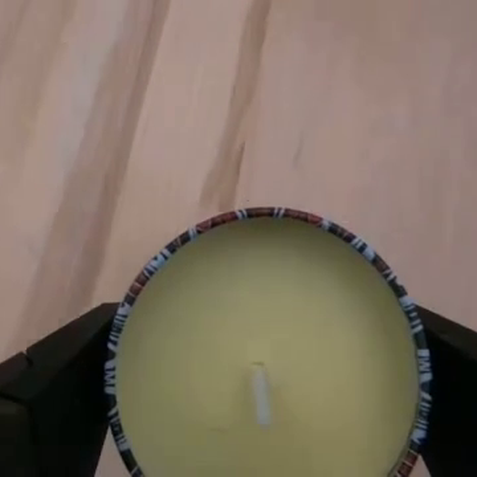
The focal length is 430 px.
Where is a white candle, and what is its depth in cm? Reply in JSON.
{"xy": [266, 375], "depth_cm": 7.7}
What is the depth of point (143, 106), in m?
0.192
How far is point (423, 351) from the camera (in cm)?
7.7
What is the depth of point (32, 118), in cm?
19.2
